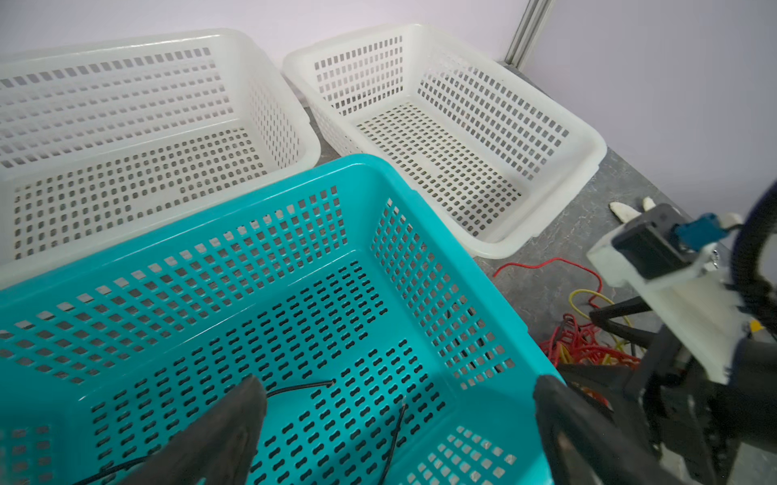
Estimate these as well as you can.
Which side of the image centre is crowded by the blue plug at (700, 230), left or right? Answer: right
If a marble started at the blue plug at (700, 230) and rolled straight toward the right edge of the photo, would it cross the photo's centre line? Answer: no
